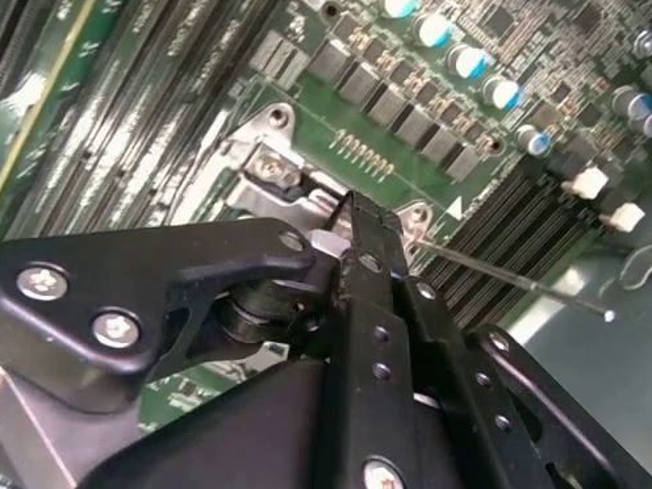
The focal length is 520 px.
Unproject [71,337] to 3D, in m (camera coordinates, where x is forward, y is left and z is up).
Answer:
(0.065, 0.032, -0.012)

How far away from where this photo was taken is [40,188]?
155 millimetres

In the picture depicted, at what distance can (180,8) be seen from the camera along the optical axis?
138mm

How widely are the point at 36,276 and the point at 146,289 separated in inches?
0.60

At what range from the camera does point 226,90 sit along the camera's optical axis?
150 millimetres

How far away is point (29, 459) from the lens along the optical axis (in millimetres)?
66

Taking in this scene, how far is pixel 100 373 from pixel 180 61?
104mm

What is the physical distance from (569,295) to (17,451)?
18.4cm

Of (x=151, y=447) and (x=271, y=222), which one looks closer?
(x=151, y=447)

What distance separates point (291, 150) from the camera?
0.517 feet

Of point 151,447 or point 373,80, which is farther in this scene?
point 373,80

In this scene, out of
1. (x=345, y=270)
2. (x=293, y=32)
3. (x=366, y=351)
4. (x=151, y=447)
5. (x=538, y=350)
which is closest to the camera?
(x=151, y=447)

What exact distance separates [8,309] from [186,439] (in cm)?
2.8

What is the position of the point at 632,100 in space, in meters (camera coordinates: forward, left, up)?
(0.159, -0.094, 0.044)

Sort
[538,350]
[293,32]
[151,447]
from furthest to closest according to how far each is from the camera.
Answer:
[538,350], [293,32], [151,447]

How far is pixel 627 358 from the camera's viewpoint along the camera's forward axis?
16.4 centimetres

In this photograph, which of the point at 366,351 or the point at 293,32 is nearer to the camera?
the point at 366,351

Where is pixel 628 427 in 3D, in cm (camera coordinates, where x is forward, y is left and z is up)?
(15.3, -9.1, -5.5)

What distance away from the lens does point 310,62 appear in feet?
0.489

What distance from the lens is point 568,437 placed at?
102 millimetres

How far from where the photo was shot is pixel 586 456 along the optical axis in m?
0.099

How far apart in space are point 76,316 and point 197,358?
4.1 cm

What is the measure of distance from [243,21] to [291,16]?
13 millimetres
